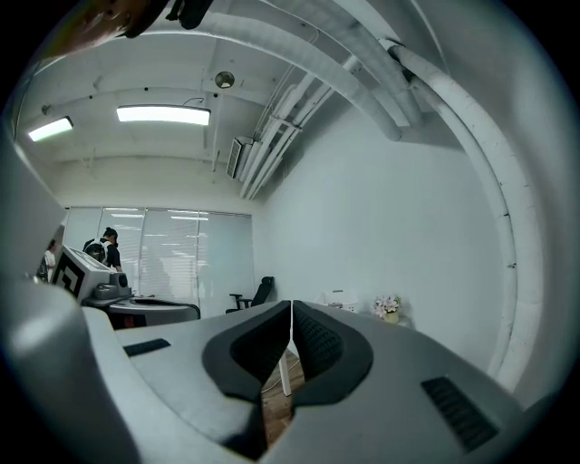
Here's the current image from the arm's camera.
Work out whether point 234,225 or point 288,159 is the more distant one. Tell me briefly.
Answer: Farther: point 234,225
Guess how far point 205,256 is from the lens. Tell me briefly.
Answer: 7.5 feet from the camera.
Does point 205,265 lie farther from the camera than point 369,149?
Answer: Yes.
Is distance camera to point 322,239 smaller than 10 feet?
Answer: Yes.
Tell me the distance between point 347,178 and point 205,265. Answer in a sentence.
Answer: I get 8.6 feet.
